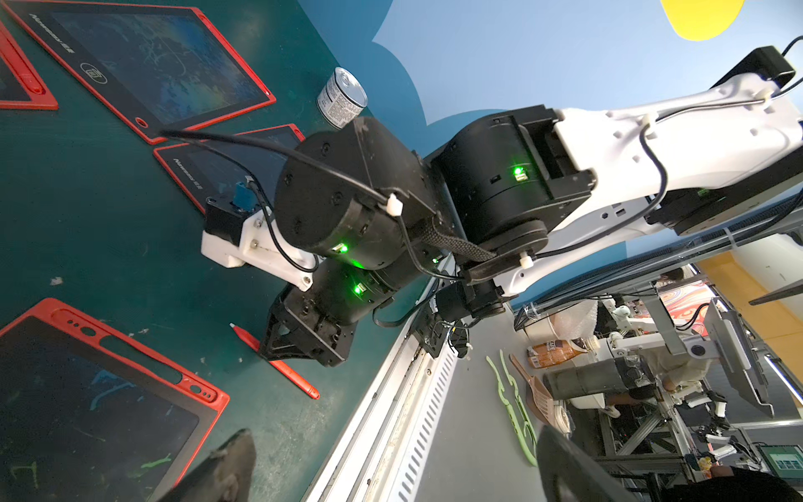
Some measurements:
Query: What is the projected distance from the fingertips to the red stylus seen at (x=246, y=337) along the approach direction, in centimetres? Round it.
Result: About 16 centimetres.
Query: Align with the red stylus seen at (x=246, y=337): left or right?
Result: I'm going with left.
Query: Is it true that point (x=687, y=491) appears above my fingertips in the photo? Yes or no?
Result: No.
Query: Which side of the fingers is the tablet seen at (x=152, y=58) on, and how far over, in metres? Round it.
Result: My estimate is 0.28 metres left.
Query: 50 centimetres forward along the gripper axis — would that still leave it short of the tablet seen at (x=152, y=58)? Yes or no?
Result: No.
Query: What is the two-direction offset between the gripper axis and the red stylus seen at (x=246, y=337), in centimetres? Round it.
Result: Move 15 centimetres left and 9 centimetres down.
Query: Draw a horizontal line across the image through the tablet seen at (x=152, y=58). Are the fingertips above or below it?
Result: In the image, the fingertips are below the tablet seen at (x=152, y=58).
